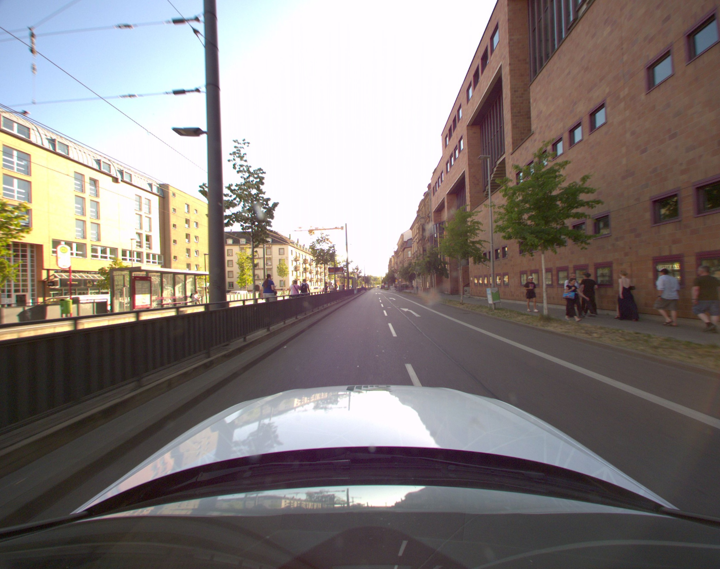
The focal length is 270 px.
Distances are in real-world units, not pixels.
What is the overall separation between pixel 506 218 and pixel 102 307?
21.6 meters

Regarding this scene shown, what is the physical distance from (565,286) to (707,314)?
340 centimetres

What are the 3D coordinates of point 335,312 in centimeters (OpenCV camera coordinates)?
(-172, 171, 1556)

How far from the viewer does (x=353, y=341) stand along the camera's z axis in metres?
7.44

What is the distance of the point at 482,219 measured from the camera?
23.4 meters

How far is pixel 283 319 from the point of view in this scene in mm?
8906

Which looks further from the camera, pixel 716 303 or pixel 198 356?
pixel 716 303

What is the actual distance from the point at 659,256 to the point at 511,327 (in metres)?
5.03

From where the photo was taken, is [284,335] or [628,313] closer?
[284,335]

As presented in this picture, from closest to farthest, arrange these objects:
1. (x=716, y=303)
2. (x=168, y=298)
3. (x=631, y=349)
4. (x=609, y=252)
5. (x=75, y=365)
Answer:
(x=75, y=365) < (x=631, y=349) < (x=716, y=303) < (x=609, y=252) < (x=168, y=298)

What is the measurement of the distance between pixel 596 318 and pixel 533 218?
14.1 feet

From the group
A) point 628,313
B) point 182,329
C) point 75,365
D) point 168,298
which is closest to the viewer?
point 75,365

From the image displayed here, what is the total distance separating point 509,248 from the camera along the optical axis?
18.8 m

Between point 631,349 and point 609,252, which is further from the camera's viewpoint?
point 609,252

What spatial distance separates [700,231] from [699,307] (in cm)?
229

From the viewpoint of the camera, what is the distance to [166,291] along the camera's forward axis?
19906 mm

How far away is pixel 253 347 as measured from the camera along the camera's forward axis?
20.6ft

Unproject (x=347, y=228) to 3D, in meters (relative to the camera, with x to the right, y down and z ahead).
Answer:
(-2.38, -7.17, 35.96)

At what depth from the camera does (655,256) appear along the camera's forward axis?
29.3 ft

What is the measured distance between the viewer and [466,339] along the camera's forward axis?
759 centimetres

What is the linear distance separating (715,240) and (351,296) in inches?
1128

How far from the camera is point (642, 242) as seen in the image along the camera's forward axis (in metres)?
9.30

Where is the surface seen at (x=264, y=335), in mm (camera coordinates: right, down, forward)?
(-2658, 1356, 7089)
